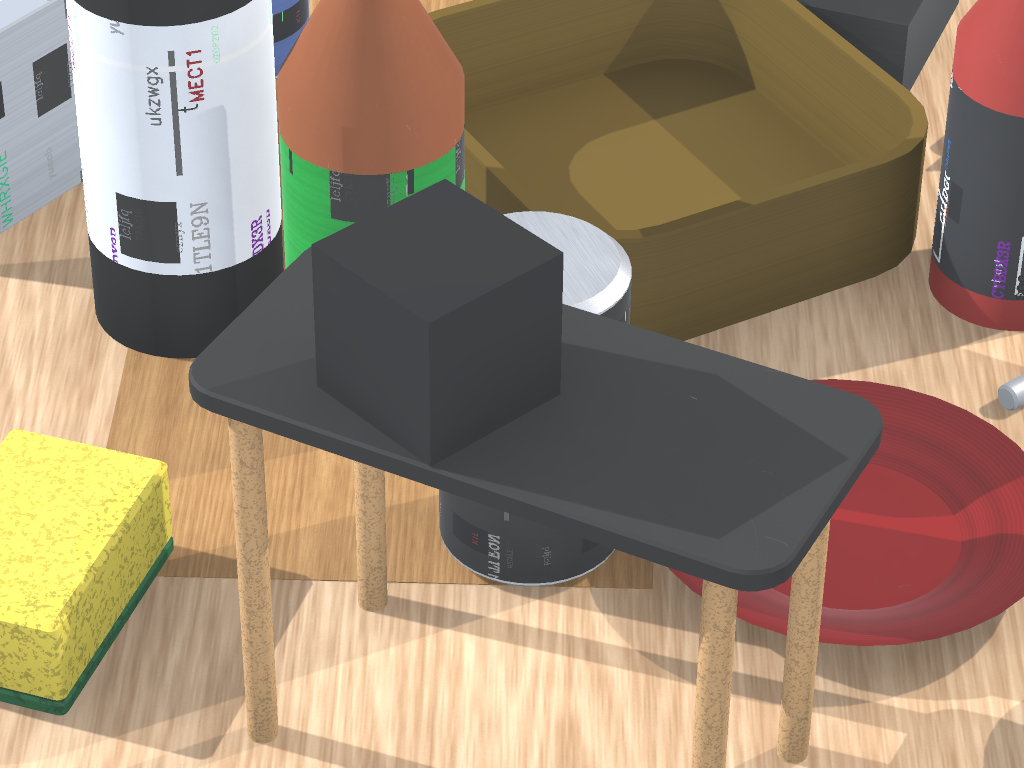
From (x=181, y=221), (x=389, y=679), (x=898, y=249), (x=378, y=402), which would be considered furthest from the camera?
(x=898, y=249)

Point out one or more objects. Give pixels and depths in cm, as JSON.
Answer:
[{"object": "bin", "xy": [694, 143], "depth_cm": 129.3}]

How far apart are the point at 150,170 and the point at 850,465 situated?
13.63 inches

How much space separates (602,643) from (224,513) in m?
0.15

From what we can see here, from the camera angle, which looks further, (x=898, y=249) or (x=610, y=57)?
(x=610, y=57)

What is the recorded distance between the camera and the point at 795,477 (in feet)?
2.90

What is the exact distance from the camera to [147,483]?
104.7 cm

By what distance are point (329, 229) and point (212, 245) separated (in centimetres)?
7.8

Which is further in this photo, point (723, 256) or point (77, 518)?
point (723, 256)

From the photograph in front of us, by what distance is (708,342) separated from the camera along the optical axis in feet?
3.89

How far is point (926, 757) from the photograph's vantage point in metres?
1.00

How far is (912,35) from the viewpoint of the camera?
1309 millimetres

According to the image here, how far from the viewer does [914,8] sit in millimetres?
1306

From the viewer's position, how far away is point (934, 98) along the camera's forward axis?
133.0 centimetres

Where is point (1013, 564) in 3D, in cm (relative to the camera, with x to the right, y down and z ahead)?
(17.7, 6.4, 105.8)

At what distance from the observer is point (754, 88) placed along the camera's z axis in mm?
1329

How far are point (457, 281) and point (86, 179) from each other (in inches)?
12.51

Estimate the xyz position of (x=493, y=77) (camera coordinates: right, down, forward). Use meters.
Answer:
(-0.008, -0.134, 1.306)
